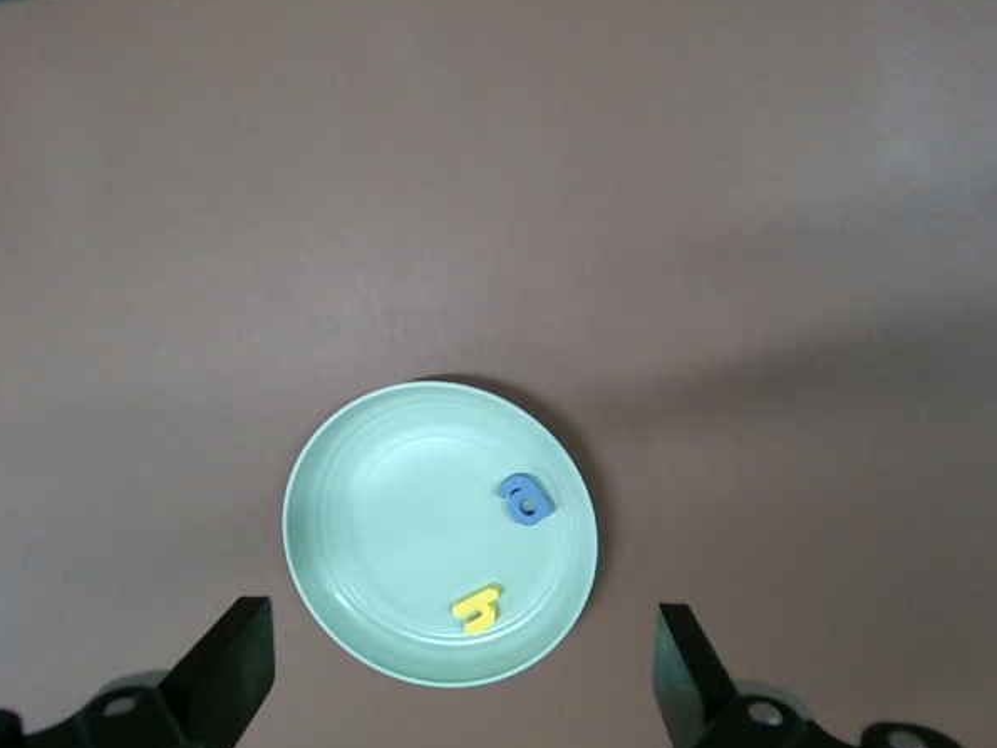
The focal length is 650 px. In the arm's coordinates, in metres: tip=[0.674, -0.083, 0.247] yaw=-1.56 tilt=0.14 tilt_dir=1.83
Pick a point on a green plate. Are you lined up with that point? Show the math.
Green plate: at (342, 534)
Spot straight below the gripper: (540, 446)
Gap right in the picture ~ -0.134 m
Gap up in the picture ~ -0.065 m
Picture right, in the arm's axes = (cos(yaw), sin(yaw)) = (cos(-1.56), sin(-1.56)) = (0.011, -1.000)
Picture up, in the arm's axes = (-sin(yaw), cos(yaw)) = (1.000, 0.011)
Move = gap right * picture right + gap up * picture up = -0.134 * (0.011, -1.000) + (-0.065) * (1.000, 0.011) = (-0.066, 0.133) m
New position = tip + move = (0.674, -0.083) + (-0.066, 0.133) = (0.608, 0.050) m
Length of the move = sqrt((-0.066)**2 + 0.133**2) = 0.148 m
Lined up (within 0.02 m)? 0.148 >= 0.02, so no
